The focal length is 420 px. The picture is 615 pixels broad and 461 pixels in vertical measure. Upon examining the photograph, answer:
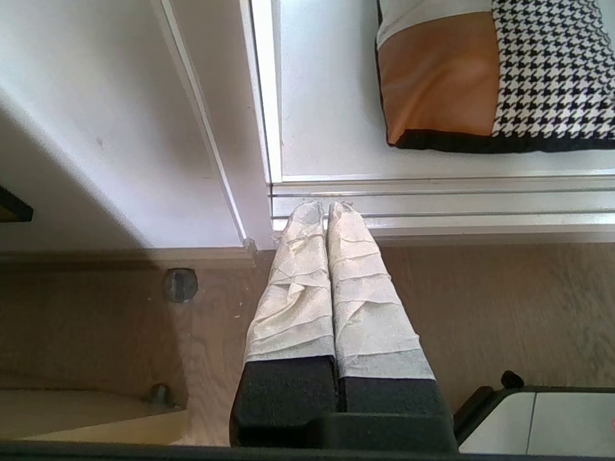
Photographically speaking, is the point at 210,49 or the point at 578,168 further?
the point at 578,168

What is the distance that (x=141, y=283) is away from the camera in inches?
28.84

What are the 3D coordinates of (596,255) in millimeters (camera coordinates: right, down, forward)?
(526, 45, 787)

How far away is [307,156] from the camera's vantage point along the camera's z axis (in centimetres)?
75.7

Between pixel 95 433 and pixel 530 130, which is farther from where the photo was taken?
pixel 530 130

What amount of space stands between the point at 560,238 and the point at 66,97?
800 millimetres

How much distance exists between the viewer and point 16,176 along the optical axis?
1.440 ft

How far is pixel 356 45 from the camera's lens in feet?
2.784

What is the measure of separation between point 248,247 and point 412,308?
1.002 feet

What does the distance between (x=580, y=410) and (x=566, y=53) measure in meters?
0.538

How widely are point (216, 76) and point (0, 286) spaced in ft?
2.188

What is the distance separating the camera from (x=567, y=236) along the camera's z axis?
773 mm

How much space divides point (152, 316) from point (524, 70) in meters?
0.732

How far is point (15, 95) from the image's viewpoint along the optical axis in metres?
0.326

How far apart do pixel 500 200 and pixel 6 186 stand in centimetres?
73.5

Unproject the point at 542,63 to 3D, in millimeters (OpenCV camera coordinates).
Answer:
(368, -261, 676)

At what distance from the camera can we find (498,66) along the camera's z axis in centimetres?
67.2

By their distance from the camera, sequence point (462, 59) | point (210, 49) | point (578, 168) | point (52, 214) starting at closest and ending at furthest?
point (210, 49) < point (52, 214) < point (462, 59) < point (578, 168)

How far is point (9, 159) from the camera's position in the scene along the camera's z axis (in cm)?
40.8

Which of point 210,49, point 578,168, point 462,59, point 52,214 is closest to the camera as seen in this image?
point 210,49

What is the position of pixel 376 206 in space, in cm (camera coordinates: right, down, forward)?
(11.7, -4.1, 73.0)

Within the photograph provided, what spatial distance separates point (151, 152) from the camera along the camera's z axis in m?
0.420

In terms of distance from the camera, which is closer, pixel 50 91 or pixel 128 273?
pixel 50 91
